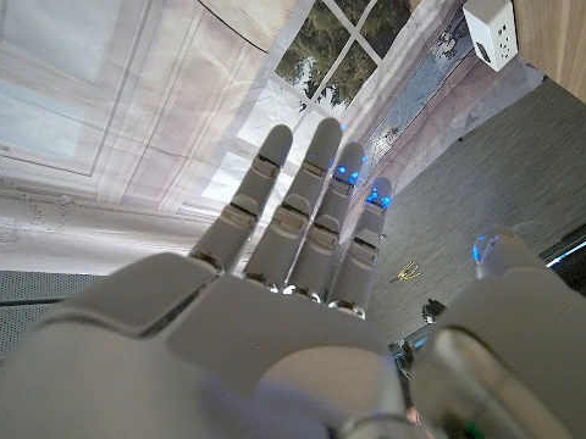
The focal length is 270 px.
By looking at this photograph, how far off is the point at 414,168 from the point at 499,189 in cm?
103.3

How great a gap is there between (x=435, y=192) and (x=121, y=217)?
1685mm

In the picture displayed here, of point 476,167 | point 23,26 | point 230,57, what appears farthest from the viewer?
point 476,167

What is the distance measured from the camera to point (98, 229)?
51.7 centimetres

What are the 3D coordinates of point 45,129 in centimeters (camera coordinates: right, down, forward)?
(-31.3, -10.6, 39.3)

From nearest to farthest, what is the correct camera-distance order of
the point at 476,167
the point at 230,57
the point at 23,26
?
the point at 23,26, the point at 230,57, the point at 476,167

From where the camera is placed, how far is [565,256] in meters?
1.07

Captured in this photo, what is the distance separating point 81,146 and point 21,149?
6.2 centimetres

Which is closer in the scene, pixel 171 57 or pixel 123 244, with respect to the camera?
pixel 171 57

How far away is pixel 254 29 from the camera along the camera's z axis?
0.39m

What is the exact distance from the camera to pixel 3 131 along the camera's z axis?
1.251 feet

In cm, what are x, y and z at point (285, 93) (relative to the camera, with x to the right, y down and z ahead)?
(-1.0, -19.4, 46.3)

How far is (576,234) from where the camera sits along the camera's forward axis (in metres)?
1.13

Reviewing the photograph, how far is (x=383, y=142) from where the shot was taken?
0.66 metres

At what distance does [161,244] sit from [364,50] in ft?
1.71

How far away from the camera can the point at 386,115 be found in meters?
0.59

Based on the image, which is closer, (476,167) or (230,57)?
(230,57)

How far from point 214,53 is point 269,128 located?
14.0 centimetres

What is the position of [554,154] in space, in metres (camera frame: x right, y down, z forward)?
(1.331, -0.308, 1.244)

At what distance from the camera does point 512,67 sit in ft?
1.96

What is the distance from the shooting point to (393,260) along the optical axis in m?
1.84

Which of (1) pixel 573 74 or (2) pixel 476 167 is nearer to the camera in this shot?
(1) pixel 573 74

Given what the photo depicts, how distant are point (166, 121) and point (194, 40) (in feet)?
0.37
